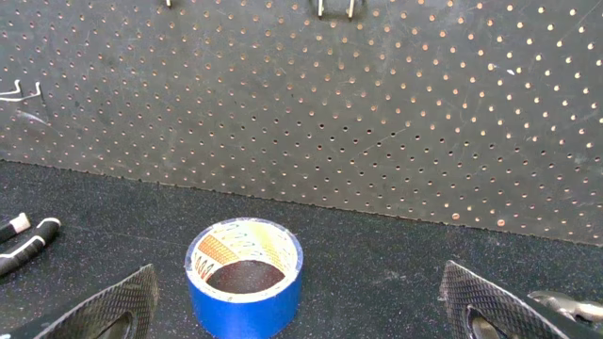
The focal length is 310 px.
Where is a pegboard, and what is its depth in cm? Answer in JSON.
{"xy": [411, 111], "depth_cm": 31.9}
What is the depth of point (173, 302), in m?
0.259
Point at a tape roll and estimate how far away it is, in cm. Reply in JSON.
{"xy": [250, 241], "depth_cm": 28.5}
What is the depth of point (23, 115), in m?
0.394
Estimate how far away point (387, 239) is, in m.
0.343
